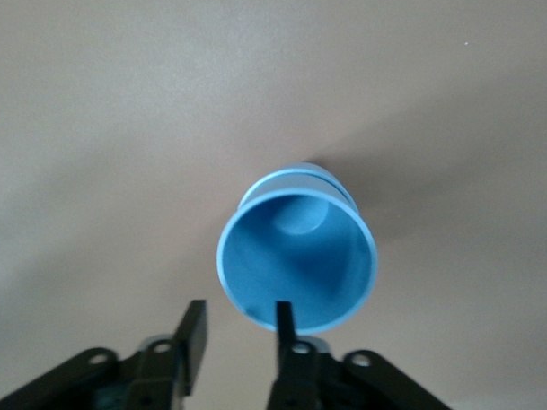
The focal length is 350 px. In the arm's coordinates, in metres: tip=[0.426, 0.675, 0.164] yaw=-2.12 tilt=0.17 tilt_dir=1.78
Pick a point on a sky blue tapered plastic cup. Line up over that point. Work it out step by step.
Sky blue tapered plastic cup: at (297, 244)
Where the gripper would land: (271, 226)
Error right in the image ≈ 0.024 m
Error up in the image ≈ -0.014 m
Image right, in the arm's axes = (cos(yaw), sin(yaw)) = (cos(-2.12), sin(-2.12)) = (-0.522, -0.853)
Image up, in the arm's axes = (-sin(yaw), cos(yaw)) = (0.853, -0.522)
Move = error right × image right + error up × image up = 0.024 × (-0.522, -0.853) + (-0.014) × (0.853, -0.522) = (-0.024, -0.013) m
Goal = tip + move = (0.426, 0.675) + (-0.024, -0.013) = (0.402, 0.662) m
Length of the move = √((-0.024)² + (-0.013)²) = 0.027 m
Lined up to begin with (within 0.02 m)? 0.027 ≥ 0.02, so no
